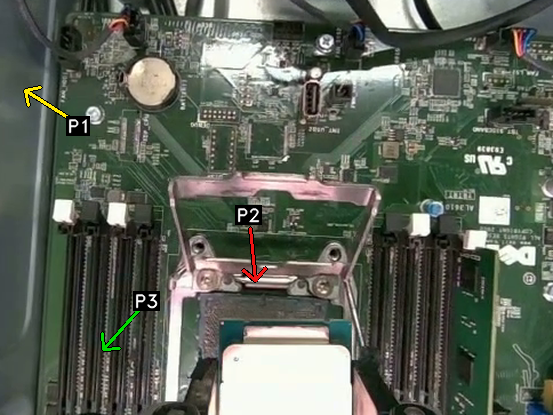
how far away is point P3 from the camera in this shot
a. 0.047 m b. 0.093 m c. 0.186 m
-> c.
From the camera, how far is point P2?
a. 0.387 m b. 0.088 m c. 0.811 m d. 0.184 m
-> d.
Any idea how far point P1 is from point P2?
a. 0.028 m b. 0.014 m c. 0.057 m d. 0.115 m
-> d.
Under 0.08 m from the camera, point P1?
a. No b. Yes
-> a.
